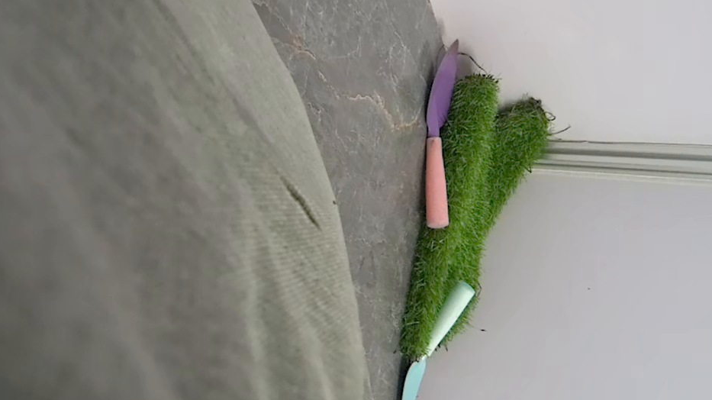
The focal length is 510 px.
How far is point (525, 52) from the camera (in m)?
0.638
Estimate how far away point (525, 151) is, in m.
0.751
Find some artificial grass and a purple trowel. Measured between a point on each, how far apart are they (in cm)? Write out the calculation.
Artificial grass: pixel (478, 184), depth ~ 67.4 cm
Purple trowel: pixel (437, 203), depth ~ 61.2 cm
Gap in the image plane ~ 7.7 cm
Depth gap = 67.4 - 61.2 = 6.2 cm
Straight-line distance = sqrt(gap in the image plane**2 + depth gap**2) = sqrt(7.7**2 + 6.2**2) = 9.9 cm
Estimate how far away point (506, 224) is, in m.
0.801
